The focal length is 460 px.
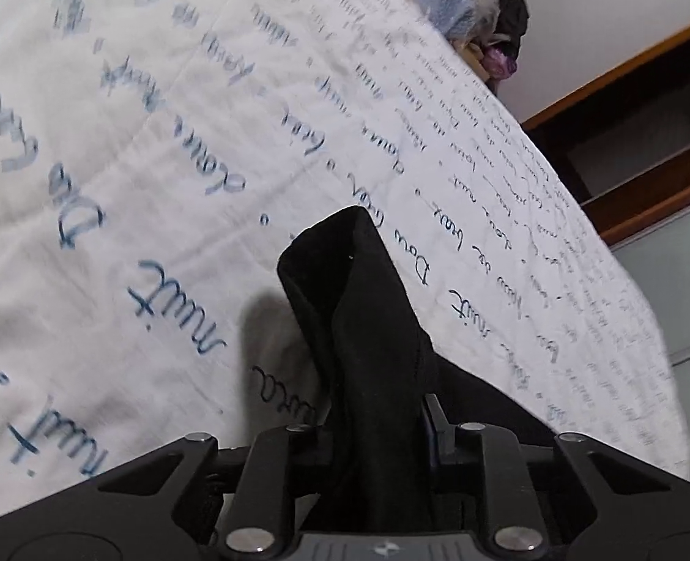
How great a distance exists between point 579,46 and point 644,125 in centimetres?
151.6

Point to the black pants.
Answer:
(353, 304)

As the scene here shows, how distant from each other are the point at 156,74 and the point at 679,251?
1.796 m

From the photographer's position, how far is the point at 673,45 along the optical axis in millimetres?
1960

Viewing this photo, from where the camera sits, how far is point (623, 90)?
2.949m

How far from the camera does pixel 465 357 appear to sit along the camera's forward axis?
10.86 inches

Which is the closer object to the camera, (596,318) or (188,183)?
(188,183)

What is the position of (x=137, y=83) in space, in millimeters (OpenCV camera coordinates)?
(-97, -91, 183)

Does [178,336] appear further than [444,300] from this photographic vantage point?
No

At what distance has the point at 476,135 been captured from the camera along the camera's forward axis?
0.509m

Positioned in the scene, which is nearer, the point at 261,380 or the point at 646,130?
the point at 261,380

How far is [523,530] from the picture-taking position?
0.058 m

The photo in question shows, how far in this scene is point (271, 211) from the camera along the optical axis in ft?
0.696

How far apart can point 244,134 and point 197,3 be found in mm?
107

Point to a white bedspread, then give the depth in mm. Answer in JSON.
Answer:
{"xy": [158, 145], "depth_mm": 180}

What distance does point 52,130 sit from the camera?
144 millimetres

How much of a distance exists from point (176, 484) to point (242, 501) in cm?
1.3

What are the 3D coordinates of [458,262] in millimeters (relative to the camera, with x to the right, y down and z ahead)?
(81, -13, 323)

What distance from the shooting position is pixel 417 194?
1.059 feet
